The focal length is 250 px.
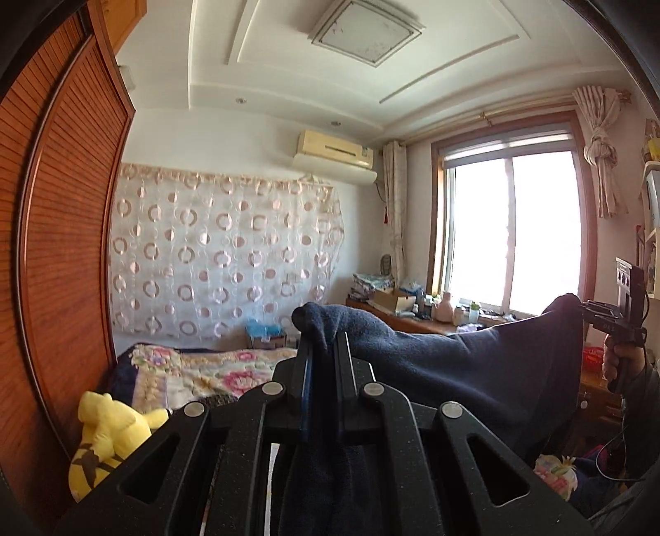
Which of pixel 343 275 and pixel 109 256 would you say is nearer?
pixel 109 256

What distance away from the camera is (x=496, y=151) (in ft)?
5.139

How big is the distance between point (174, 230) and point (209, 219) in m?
0.318

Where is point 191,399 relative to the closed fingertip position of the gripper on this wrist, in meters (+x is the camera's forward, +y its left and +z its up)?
(0.793, 0.586, -0.506)

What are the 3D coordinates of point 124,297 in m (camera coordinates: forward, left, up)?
(1.677, 1.696, -0.170)

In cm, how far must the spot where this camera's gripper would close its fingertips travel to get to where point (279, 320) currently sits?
228.0

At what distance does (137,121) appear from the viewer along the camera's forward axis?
152.6 centimetres

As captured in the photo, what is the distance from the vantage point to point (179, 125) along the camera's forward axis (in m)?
1.729

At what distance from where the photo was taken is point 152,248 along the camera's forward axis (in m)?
1.764

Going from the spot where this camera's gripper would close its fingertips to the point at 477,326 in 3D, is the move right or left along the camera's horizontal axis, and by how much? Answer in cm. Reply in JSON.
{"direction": "right", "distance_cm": 108.6}

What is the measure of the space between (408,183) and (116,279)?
2934 mm

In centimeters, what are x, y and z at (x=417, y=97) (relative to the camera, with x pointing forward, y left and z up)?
(160.5, -77.3, 148.6)

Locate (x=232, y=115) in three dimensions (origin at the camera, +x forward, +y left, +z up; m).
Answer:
(1.935, 0.859, 1.529)

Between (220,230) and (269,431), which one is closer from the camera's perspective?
(269,431)

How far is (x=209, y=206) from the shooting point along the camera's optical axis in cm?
195.1

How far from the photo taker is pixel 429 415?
63 mm

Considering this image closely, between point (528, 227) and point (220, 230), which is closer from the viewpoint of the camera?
point (528, 227)

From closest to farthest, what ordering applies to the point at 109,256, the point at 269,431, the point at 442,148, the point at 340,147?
the point at 269,431, the point at 109,256, the point at 442,148, the point at 340,147

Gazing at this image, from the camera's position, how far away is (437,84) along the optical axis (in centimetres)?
136.0

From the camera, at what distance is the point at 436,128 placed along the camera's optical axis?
1.913 m

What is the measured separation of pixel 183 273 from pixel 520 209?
2.775 meters

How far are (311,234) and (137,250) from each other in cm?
160.6

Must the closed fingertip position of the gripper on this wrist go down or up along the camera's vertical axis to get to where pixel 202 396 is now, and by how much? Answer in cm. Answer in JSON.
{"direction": "down", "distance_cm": 51.1}

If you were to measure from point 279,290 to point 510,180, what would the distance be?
224.4cm

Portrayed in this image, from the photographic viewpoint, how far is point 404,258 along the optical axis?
2.488 meters

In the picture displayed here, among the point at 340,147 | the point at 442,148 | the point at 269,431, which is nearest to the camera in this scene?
the point at 269,431

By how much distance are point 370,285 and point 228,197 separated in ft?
4.983
